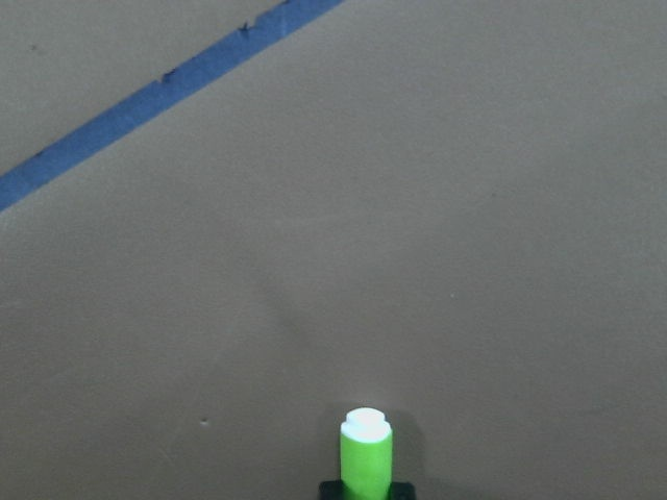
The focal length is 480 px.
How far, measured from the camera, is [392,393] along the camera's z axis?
15.6 centimetres

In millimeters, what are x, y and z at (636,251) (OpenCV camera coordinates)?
(97, 0, 155)

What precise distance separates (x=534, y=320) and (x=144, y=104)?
0.468ft

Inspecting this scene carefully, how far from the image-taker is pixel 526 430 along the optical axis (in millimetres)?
156

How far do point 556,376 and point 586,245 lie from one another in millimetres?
43

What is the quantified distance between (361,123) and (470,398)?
0.312ft

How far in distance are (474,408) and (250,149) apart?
0.361 ft

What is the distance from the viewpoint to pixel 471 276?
0.155 metres

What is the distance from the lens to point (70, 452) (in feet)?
0.516

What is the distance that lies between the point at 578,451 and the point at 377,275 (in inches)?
3.41

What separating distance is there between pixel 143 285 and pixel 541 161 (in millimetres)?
133

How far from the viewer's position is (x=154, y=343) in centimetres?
15.6

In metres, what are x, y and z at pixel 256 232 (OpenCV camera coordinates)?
(-0.025, -0.006, 0.155)

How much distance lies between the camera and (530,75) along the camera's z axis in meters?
0.154

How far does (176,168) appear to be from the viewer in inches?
6.11

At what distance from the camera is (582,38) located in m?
0.154

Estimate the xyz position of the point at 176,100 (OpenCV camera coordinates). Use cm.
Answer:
(-5.0, -4.9, 15.5)

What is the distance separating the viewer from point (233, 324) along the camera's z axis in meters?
0.156
